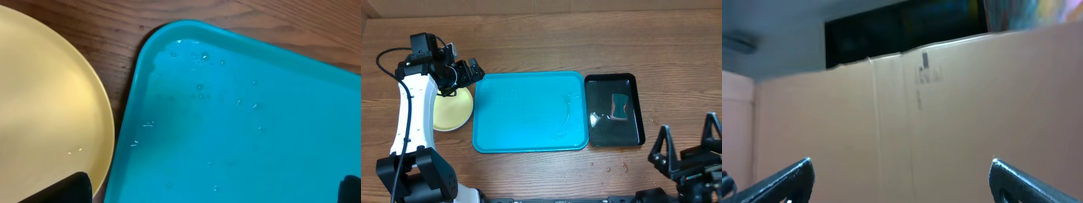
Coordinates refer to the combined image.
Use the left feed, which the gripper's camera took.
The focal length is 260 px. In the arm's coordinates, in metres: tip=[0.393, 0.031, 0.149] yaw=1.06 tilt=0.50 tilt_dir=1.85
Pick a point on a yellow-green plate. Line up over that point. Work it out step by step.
Yellow-green plate: pixel (26, 103)
Going straight down, the gripper lands at: (154, 114)
Offset right in the picture ≈ -0.100 m
Offset up in the picture ≈ 0.014 m
Picture right, in the arm's axes = (cos(yaw), sin(yaw)) = (cos(1.06), sin(1.06)) = (0.489, 0.872)
Picture up, in the arm's axes = (-sin(yaw), cos(yaw)) = (-0.872, 0.489)
Move = offset right * picture right + offset up * picture up = -0.100 * (0.489, 0.872) + 0.014 * (-0.872, 0.489) = (-0.061, -0.080) m
New position = tip + move = (0.393, 0.031) + (-0.061, -0.080) = (0.332, -0.049) m
Length of the move = sqrt((-0.061)^2 + (-0.080)^2) = 0.101 m
Lined up already (within 0.02 m)? 0.101 >= 0.02, so no
